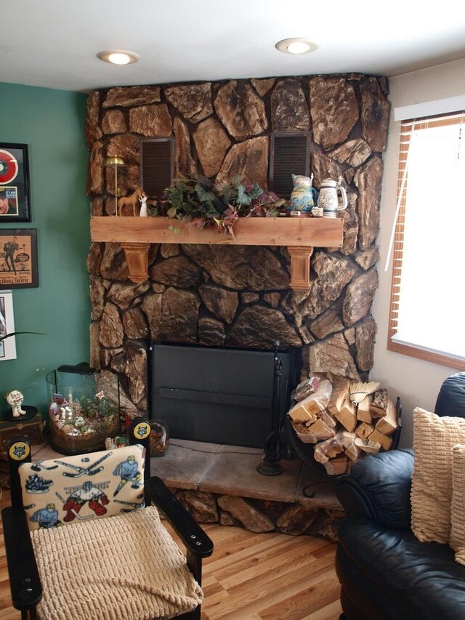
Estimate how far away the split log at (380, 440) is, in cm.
257.0
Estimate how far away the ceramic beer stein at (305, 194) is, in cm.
267.8
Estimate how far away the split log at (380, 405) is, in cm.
261.7
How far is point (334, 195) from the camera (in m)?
2.666
